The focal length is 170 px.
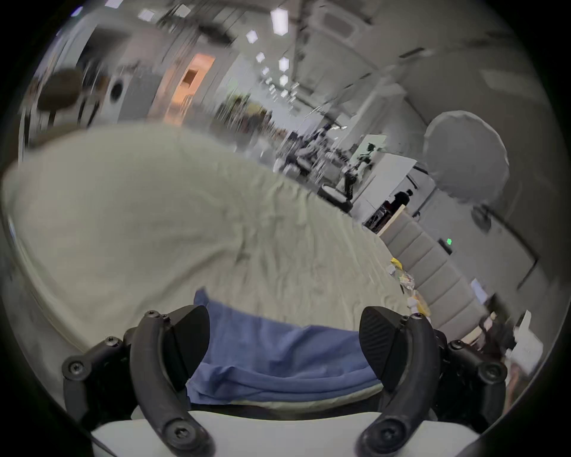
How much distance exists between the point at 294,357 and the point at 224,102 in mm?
7483

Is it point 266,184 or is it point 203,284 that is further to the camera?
point 266,184

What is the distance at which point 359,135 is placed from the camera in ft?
17.204

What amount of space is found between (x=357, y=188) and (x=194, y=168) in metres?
4.083

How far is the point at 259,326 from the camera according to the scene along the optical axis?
0.233 m

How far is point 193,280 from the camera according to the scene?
0.769 ft

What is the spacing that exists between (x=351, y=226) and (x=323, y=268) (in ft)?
2.320

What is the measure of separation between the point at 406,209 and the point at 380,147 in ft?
11.719

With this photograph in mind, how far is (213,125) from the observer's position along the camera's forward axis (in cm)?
390.7

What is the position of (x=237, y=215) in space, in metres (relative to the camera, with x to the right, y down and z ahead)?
(-0.131, -0.036, 0.442)

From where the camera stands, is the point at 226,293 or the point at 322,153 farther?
the point at 322,153

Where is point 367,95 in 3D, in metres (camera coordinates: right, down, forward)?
(3.384, -5.529, 5.035)

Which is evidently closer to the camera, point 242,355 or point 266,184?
point 242,355

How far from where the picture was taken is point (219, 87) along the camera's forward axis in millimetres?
4697

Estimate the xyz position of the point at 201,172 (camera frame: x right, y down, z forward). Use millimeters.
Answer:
(-289, -196, 514)

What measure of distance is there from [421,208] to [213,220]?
6.693ft

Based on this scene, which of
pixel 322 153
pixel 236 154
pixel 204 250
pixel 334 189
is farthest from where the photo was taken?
pixel 322 153

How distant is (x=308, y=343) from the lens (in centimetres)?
25.5

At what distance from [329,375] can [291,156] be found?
4230 millimetres

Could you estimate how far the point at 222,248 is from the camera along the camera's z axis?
1.057ft

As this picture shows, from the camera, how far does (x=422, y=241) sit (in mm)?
986

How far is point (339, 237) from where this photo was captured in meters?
0.790

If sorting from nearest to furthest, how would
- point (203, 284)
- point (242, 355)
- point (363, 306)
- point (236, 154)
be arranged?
point (242, 355) → point (203, 284) → point (363, 306) → point (236, 154)
